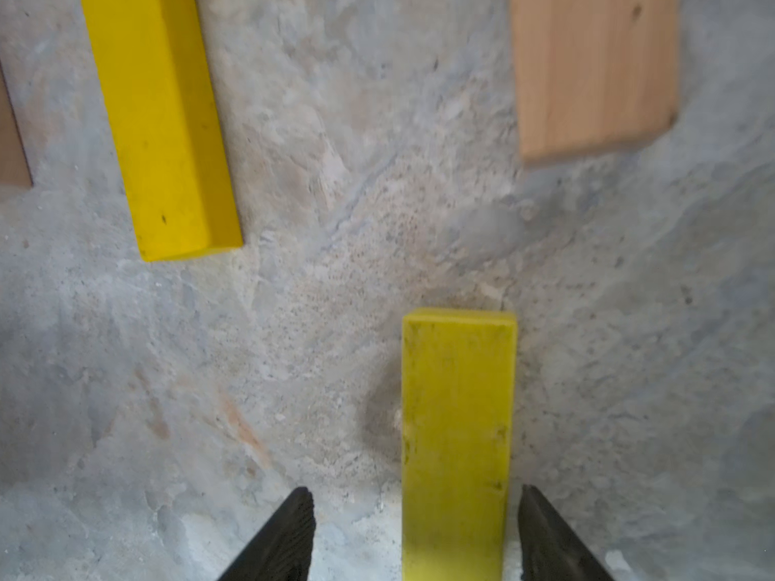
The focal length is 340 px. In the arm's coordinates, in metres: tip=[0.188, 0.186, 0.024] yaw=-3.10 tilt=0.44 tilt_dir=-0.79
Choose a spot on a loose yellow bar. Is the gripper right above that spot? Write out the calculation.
Loose yellow bar: pixel (458, 432)
Where the gripper would land: (412, 501)
Offset right in the image ≈ 0.012 m
Offset up in the image ≈ 0.022 m
Image right, in the arm's axes = (cos(yaw), sin(yaw)) = (cos(-3.10), sin(-3.10)) = (-0.999, -0.042)
Image up, in the arm's axes = (-sin(yaw), cos(yaw)) = (0.042, -0.999)
Move = offset right × image right + offset up × image up = 0.012 × (-0.999, -0.042) + 0.022 × (0.042, -0.999) = (-0.011, -0.022) m
Goal = tip + move = (0.188, 0.186) + (-0.011, -0.022) = (0.177, 0.164) m
Distance to move = √((-0.011)² + (-0.022)²) = 0.025 m
Lined up (within 0.02 m)? 0.025 ≥ 0.02, so no
